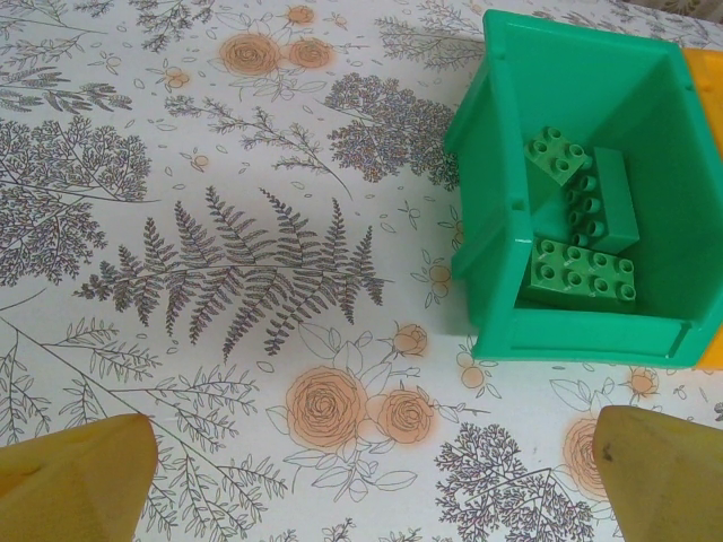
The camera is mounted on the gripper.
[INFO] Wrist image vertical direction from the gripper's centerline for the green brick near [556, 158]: Up.
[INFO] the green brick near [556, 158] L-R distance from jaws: 0.108 m to the right.
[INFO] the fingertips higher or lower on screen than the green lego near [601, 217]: Lower.
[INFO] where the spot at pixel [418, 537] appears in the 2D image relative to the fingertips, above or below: Below.
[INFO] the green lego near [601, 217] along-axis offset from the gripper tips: 0.176 m.
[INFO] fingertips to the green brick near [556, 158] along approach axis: 0.188 m.
